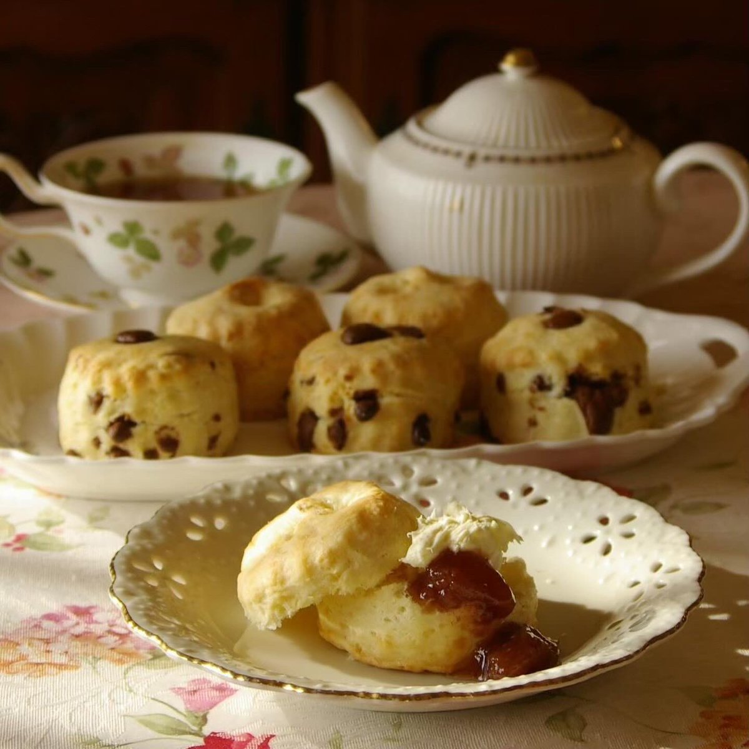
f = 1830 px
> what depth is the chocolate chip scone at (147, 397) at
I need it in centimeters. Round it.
Approximately 67 cm.
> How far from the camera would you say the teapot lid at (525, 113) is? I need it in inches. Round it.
Approximately 33 in.
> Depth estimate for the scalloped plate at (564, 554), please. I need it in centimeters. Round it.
Approximately 59 cm.
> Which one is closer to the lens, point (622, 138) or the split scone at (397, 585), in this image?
The split scone at (397, 585).
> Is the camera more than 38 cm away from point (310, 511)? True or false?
True.
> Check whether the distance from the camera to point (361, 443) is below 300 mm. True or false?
False.
